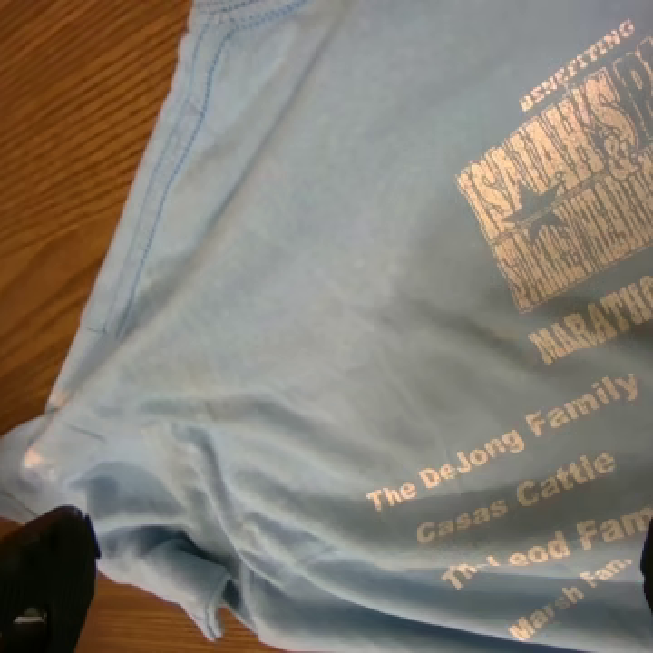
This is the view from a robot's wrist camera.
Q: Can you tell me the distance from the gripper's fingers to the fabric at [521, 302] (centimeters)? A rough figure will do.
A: 12 cm, roughly.
